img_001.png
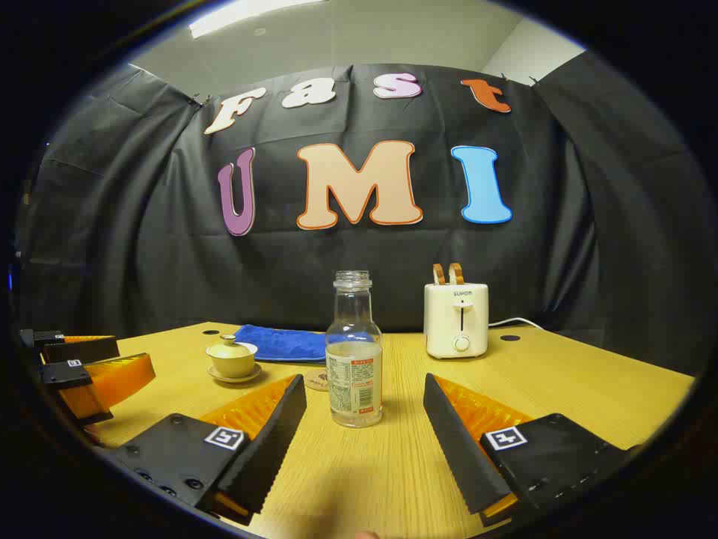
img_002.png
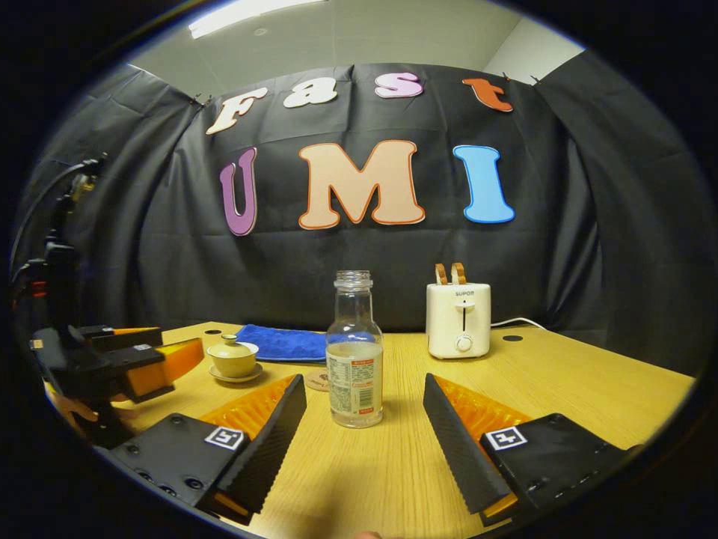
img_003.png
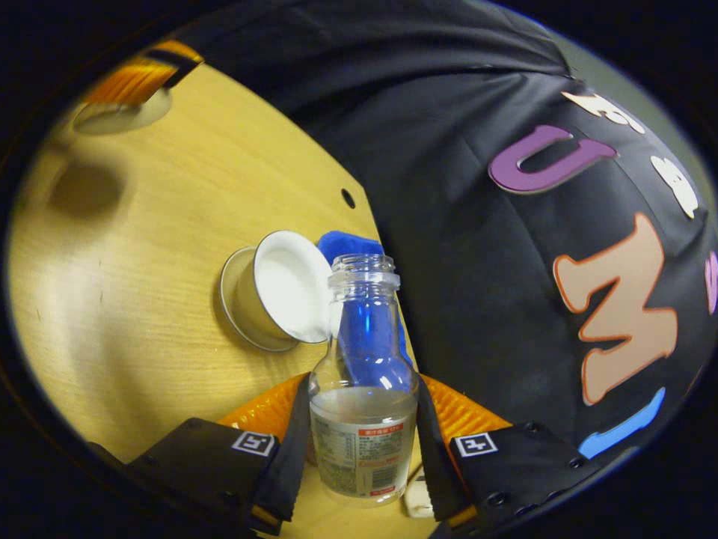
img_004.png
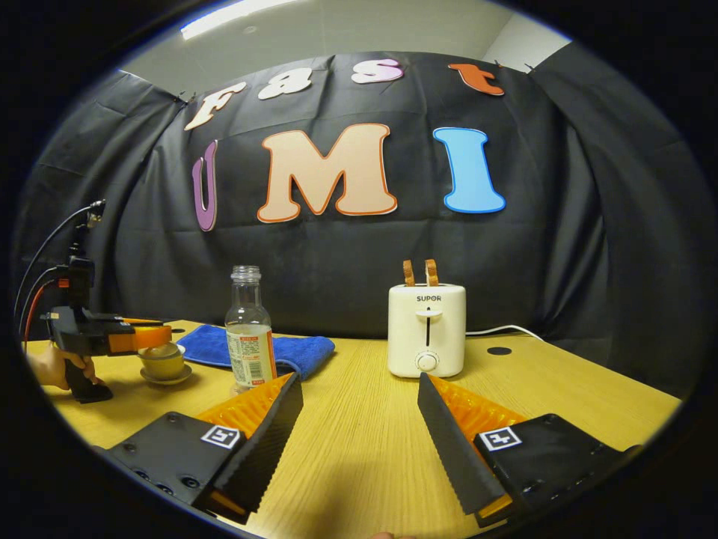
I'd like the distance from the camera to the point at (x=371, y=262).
22.9 in.

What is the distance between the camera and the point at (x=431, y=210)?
21.5 in.

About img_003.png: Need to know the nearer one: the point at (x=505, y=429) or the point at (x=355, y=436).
The point at (x=505, y=429).

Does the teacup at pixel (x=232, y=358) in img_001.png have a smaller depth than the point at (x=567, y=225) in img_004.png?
Yes.

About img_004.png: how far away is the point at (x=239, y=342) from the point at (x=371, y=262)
15.4 in.

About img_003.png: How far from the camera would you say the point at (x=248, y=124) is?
12.2 in.

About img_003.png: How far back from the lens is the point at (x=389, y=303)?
4.5 in.

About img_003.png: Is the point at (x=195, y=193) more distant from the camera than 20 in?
No.

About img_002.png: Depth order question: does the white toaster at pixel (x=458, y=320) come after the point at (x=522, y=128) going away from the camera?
No.

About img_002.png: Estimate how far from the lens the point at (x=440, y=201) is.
25.1 in.

